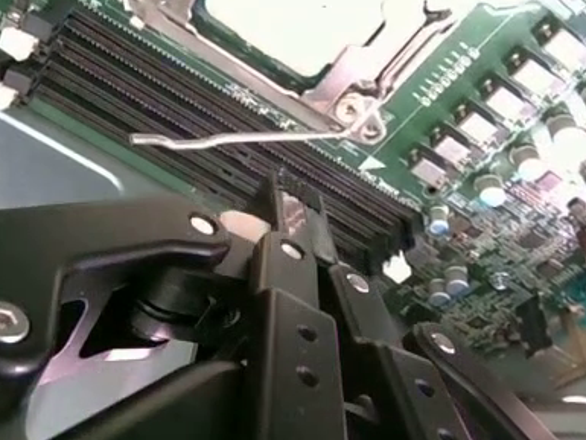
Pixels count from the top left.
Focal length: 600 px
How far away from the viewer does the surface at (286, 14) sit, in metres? 0.167 metres.
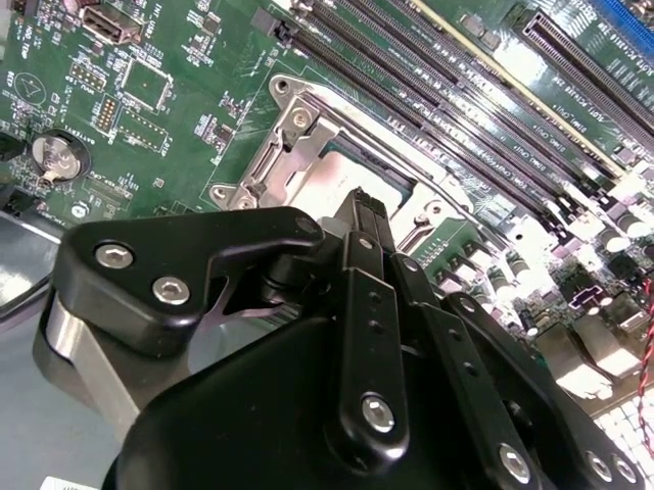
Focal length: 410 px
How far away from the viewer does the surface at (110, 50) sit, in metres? 0.152 metres.
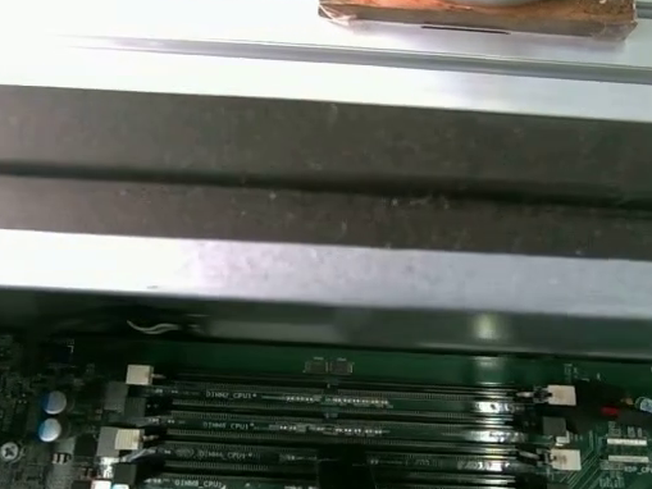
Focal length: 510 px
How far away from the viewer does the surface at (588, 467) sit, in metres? 0.180 metres.
